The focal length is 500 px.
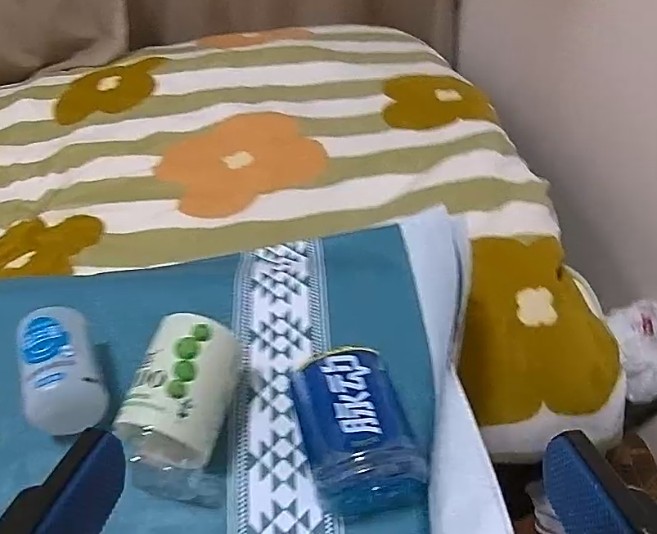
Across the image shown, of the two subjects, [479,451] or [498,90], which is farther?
[498,90]

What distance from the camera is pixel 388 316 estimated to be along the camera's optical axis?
1.266ft

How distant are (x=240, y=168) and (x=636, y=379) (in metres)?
0.711

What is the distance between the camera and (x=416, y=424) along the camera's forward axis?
0.319 m

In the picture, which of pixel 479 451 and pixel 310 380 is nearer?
pixel 479 451

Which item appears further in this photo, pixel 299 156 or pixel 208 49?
pixel 208 49

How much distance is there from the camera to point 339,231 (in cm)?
70.6

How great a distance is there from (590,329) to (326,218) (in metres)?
0.394

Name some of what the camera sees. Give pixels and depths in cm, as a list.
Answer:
- cream cup (177, 399): 27.6 cm
- blue cup (357, 432): 25.8 cm

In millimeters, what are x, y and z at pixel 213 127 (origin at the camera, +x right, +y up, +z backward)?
(-214, 264, -905)

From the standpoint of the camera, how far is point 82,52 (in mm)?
1194

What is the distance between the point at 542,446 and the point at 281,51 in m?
0.986

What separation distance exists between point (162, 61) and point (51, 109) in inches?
11.27

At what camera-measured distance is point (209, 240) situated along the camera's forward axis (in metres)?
0.717

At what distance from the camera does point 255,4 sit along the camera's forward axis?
1282 mm

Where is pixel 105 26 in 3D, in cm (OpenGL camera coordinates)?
(-58.4, 64.0, -112.4)

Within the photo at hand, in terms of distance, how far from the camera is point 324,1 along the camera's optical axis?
1.302 m

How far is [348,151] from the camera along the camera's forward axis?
32.83 inches
